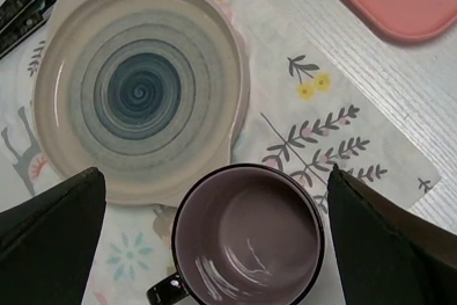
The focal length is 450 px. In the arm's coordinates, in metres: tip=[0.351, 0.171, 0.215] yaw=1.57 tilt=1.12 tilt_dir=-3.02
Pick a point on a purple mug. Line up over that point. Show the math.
Purple mug: at (250, 245)
Spot straight below the gripper: (288, 208)
Offset right in the picture ≈ -0.029 m
Offset up in the picture ≈ -0.027 m
Picture right, in the arm's axes = (cos(yaw), sin(yaw)) = (cos(1.57), sin(1.57)) = (0.001, 1.000)
Picture up, in the arm's axes = (-sin(yaw), cos(yaw)) = (-1.000, 0.001)
Move = offset right × picture right + offset up × picture up = -0.029 × (0.001, 1.000) + (-0.027) × (-1.000, 0.001) = (0.027, -0.029) m
New position = tip + move = (0.351, 0.171) + (0.027, -0.029) = (0.378, 0.142) m
Distance to move = √(0.027² + (-0.029)²) = 0.040 m
Lined up already (within 0.02 m)? 0.040 ≥ 0.02, so no
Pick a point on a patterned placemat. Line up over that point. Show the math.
Patterned placemat: at (327, 140)
Spot straight below the gripper: (288, 208)
Offset right in the picture ≈ 0.029 m
Offset up in the picture ≈ 0.050 m
Picture right, in the arm's axes = (cos(yaw), sin(yaw)) = (cos(1.57), sin(1.57)) = (0.001, 1.000)
Picture up, in the arm's axes = (-sin(yaw), cos(yaw)) = (-1.000, 0.001)
Move = offset right × picture right + offset up × picture up = 0.029 × (0.001, 1.000) + 0.050 × (-1.000, 0.001) = (-0.050, 0.029) m
New position = tip + move = (0.351, 0.171) + (-0.050, 0.029) = (0.301, 0.200) m
Distance to move = √((-0.050)² + 0.029²) = 0.058 m
Lined up already (within 0.02 m)? 0.058 ≥ 0.02, so no
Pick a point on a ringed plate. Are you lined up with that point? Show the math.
Ringed plate: at (73, 94)
Spot straight below the gripper: (288, 208)
Offset right in the picture ≈ -0.185 m
Offset up in the picture ≈ 0.097 m
Picture right, in the arm's axes = (cos(yaw), sin(yaw)) = (cos(1.57), sin(1.57)) = (0.001, 1.000)
Picture up, in the arm's axes = (-sin(yaw), cos(yaw)) = (-1.000, 0.001)
Move = offset right × picture right + offset up × picture up = -0.185 × (0.001, 1.000) + 0.097 × (-1.000, 0.001) = (-0.097, -0.185) m
New position = tip + move = (0.351, 0.171) + (-0.097, -0.185) = (0.254, -0.014) m
Distance to move = √((-0.097)² + (-0.185)²) = 0.209 m
Lined up (within 0.02 m)? 0.209 ≥ 0.02, so no
